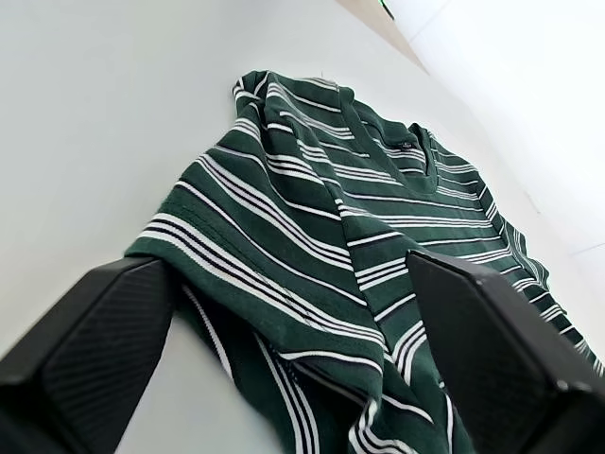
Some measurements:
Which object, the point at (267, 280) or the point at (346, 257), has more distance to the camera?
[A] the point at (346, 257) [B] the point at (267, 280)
A
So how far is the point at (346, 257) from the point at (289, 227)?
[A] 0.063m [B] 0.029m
B
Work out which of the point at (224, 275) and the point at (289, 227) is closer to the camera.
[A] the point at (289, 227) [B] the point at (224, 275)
B
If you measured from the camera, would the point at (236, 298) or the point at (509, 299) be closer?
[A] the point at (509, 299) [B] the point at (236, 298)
A
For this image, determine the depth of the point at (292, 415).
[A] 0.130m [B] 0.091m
B
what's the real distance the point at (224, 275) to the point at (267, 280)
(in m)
0.015m.
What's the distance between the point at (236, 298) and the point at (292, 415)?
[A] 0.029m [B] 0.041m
B
